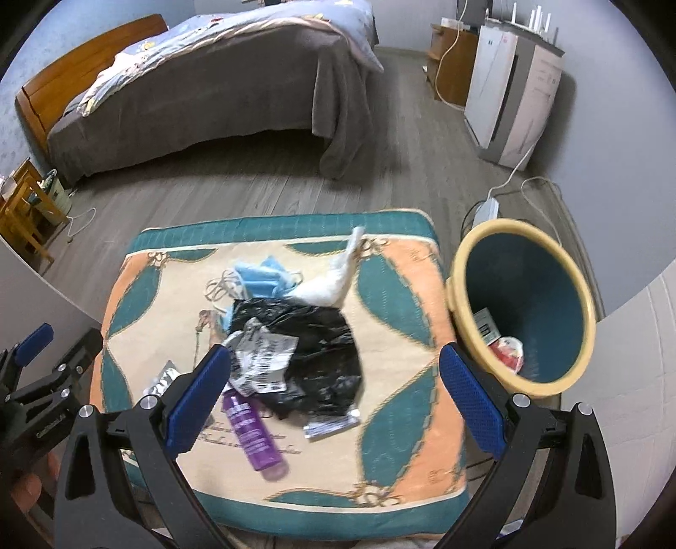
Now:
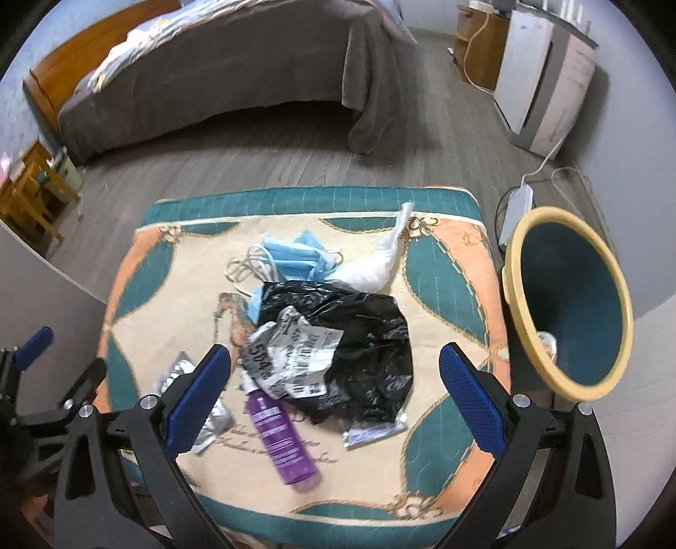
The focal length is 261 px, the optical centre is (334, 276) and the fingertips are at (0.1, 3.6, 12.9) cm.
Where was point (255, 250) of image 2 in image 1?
[229, 273]
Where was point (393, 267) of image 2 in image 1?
[345, 284]
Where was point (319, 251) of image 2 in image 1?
[280, 272]
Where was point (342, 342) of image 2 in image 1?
[298, 347]
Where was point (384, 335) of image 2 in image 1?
[332, 341]
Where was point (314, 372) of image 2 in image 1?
[274, 371]
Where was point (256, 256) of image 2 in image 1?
[230, 278]
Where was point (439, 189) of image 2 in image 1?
[391, 212]
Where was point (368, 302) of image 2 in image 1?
[318, 313]
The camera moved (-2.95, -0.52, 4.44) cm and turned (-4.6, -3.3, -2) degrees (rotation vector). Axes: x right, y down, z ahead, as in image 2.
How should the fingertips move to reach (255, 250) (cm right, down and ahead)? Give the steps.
In image 1: (229, 273)
Lens distortion: small
Without the rotation = (229, 273) rotated by (4.6, 3.3, 2) degrees = (246, 249)
Parallax in x = 246 − 255 = -9 px, too small to triangulate
Estimated depth ≈ 28.8 cm
Right of the camera ≈ -9.1 cm
Down from the camera ≈ -3.0 cm
From the fingertips = (right, down, depth) − fingertips = (-9.1, -3.0, 28.8) − (0.1, 3.6, 12.9) = (-9.2, -6.6, 15.9) cm
Between the fingers? no
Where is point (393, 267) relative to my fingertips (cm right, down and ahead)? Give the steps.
In image 1: (345, 284)
Lens distortion: small
Without the rotation = (345, 284) rotated by (4.6, 3.3, 2) degrees = (360, 264)
Parallax in x = 360 − 393 = -33 px
Pixels from centre = 360 − 334 = 26 px
Depth = (focal length × move right − pixels from centre × move ahead) ÷ parallax = (261 × (-2.95) − 26 × 4.44) ÷ (-33) = (-769.95 − 115.44) ÷ (-33) = -885.39 ÷ (-33) = 26.8 cm
Right of the camera = (x − centre x) × depth ÷ focal length = (393 − 334) × 26.8 ÷ 261 = 6.1 cm
Down from the camera = (y − centre y) × depth ÷ focal length = (267 − 276) × 26.8 ÷ 261 = -0.9 cm
From the fingertips = (right, down, depth) − fingertips = (6.1, -0.9, 26.8) − (0.1, 3.6, 12.9) = (6.0, -4.5, 13.9) cm
Between the fingers? no
